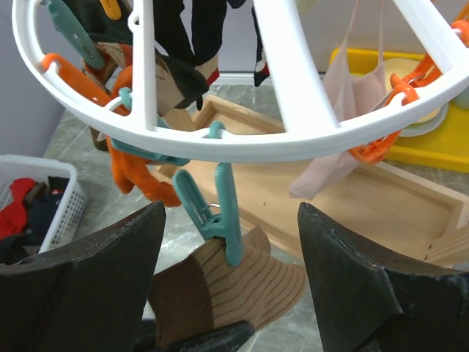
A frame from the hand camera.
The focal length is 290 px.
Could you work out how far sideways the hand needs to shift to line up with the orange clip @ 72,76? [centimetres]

The side offset from the fingertips to the orange clip @ 72,76 works out to 9.7 cm left.

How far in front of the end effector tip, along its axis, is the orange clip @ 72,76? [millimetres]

The approach-axis offset between the TCP and the orange clip @ 72,76 is 73 mm.

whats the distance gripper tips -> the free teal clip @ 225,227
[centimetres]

From the end effector fingertips to the free teal clip @ 225,227 it is 1.6 cm.

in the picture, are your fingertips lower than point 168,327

No.

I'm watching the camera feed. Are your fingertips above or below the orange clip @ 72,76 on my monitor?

The fingertips appear below the orange clip @ 72,76 in the picture.

